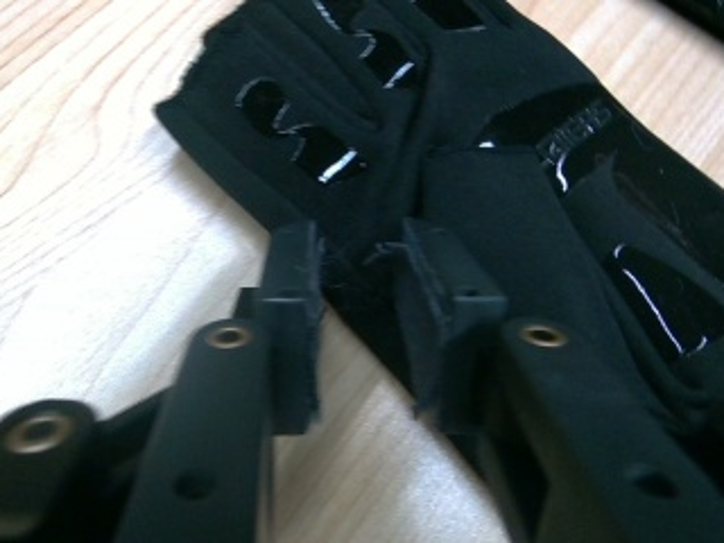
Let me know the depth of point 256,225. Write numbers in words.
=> Eleven centimetres.
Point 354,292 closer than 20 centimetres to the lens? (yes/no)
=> Yes.
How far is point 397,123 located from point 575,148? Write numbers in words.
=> Five centimetres.
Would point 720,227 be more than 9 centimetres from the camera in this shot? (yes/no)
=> Yes.
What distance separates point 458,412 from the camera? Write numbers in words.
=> Eight centimetres.
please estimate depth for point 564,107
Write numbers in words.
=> Thirteen centimetres.
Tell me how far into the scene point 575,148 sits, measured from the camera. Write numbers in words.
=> Thirteen centimetres.
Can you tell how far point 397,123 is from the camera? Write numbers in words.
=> Twelve centimetres.
